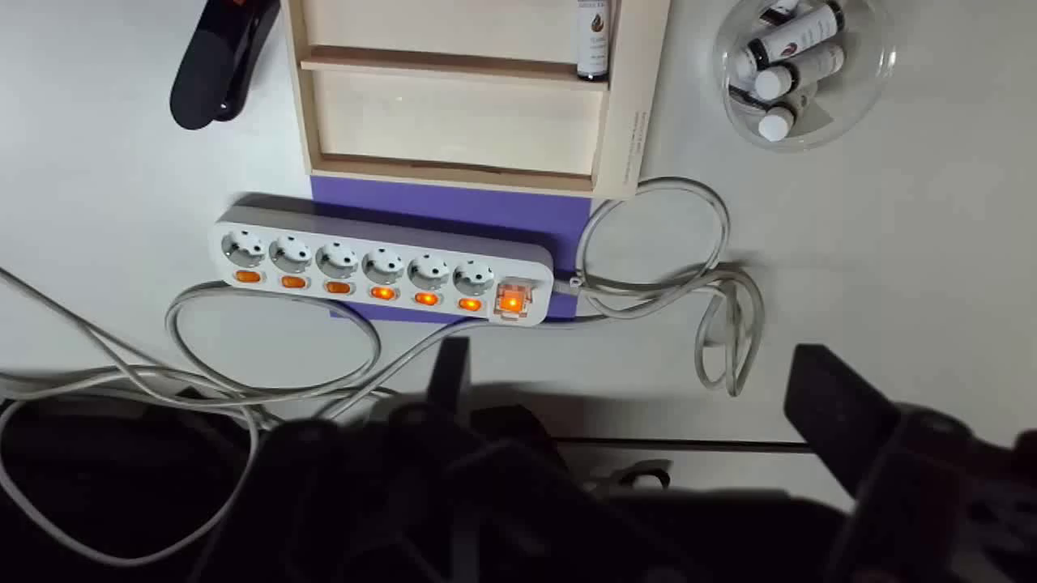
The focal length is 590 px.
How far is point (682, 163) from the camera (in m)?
0.535
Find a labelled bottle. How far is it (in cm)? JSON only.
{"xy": [819, 25], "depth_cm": 42.7}
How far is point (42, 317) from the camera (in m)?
0.631
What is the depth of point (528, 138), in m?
0.517
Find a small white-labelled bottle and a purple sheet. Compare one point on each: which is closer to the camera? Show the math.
Small white-labelled bottle: at (775, 126), depth ≈ 44.4 cm
Purple sheet: at (538, 219), depth ≈ 56.5 cm
Compare the depths: 44.4 < 56.5
Closer to the camera: small white-labelled bottle
